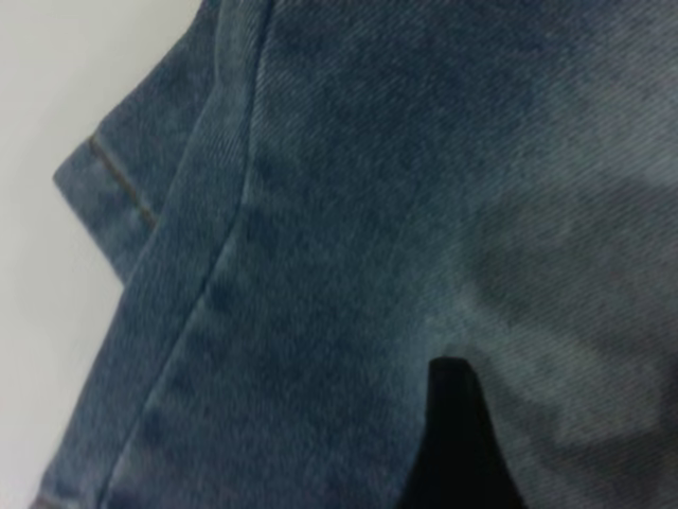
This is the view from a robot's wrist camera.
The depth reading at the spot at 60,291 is 175 millimetres.
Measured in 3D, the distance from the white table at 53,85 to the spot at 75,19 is 19 millimetres.
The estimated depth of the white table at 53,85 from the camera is 178 millimetres.
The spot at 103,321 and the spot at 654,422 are 132 millimetres apart.
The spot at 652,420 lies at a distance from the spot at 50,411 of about 147 millimetres.
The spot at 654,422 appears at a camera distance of 130 millimetres.
